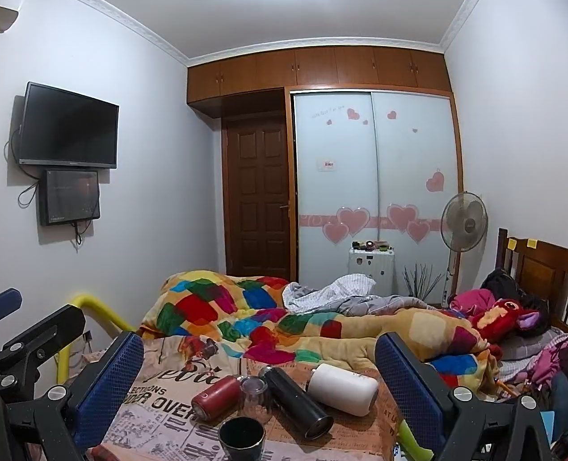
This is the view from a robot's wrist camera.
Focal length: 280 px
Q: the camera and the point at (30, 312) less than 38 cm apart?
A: No
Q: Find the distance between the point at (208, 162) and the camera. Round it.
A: 300 cm
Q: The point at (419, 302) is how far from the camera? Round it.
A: 99 cm
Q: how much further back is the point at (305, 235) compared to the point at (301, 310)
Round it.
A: 127 cm
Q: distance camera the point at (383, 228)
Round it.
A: 226 cm
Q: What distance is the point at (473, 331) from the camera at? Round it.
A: 74 cm
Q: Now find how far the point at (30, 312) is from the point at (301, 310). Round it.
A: 135 cm
